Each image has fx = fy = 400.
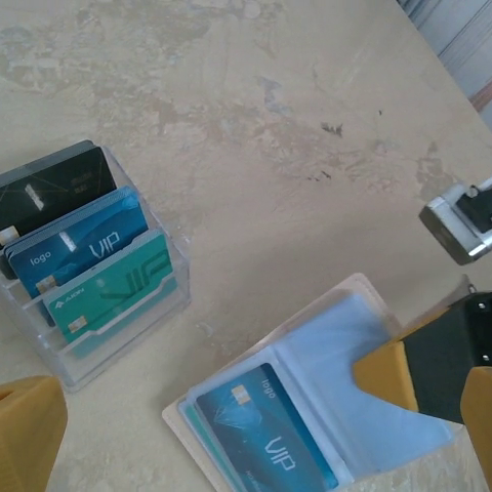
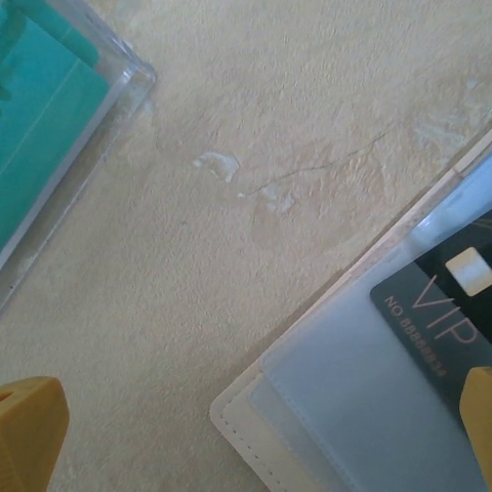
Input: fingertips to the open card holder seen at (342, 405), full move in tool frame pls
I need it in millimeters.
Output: Looks like 23 mm right, 18 mm down and 11 mm forward.
